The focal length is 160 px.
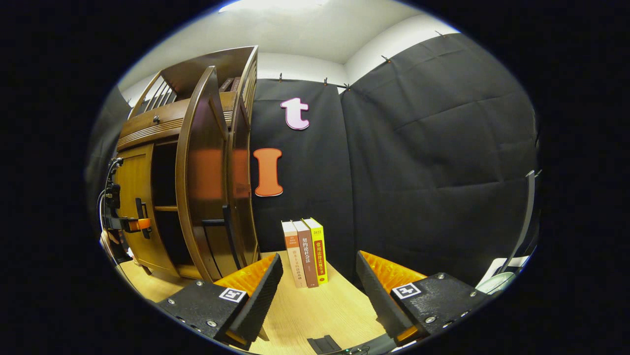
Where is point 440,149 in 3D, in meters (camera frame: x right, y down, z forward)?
(0.564, -0.165, 0.538)

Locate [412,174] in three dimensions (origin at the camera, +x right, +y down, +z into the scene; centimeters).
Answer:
(49.2, -4.0, 70.3)

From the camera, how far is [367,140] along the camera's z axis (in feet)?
3.35

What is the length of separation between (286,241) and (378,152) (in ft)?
2.62

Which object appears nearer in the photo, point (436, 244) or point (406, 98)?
point (436, 244)

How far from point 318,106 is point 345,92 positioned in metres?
0.36

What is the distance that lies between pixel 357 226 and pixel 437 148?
32.44 inches

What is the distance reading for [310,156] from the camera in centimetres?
107.6

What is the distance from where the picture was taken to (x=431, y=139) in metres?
0.58

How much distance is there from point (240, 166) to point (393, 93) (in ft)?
3.15

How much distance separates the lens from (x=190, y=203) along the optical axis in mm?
118

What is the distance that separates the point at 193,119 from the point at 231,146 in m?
0.30

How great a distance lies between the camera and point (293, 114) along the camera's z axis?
105.2cm

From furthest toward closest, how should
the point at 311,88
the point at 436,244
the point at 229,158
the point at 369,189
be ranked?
the point at 311,88 → the point at 369,189 → the point at 436,244 → the point at 229,158

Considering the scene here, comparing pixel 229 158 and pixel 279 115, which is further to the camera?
pixel 279 115

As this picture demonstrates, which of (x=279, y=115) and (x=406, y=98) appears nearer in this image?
(x=406, y=98)

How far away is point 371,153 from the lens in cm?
98.5

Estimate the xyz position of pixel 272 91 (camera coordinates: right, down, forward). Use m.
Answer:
(-0.348, -0.801, 1.020)

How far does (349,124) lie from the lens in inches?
46.43

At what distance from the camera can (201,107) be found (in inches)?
5.00

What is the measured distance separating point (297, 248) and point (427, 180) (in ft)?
2.17

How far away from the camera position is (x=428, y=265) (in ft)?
1.75

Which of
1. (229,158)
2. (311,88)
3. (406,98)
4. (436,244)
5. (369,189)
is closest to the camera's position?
(229,158)
